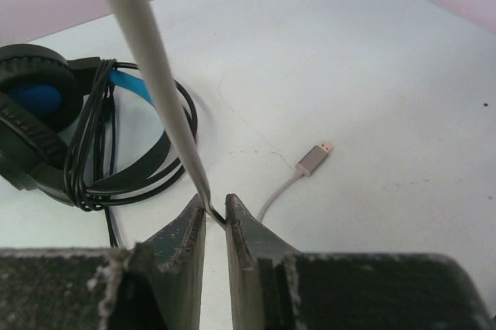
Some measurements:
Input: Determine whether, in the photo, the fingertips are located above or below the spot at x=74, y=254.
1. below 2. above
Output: 2
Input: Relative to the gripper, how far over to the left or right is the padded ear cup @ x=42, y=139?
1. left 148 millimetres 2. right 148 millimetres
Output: 1
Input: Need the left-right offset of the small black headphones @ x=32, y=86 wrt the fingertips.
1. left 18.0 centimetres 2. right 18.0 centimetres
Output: 1
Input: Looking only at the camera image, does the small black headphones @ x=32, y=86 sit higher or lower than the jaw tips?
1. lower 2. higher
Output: 2
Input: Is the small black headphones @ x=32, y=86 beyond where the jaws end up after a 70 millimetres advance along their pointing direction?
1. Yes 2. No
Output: 1
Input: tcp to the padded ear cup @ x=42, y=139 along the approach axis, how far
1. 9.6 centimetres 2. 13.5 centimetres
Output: 1
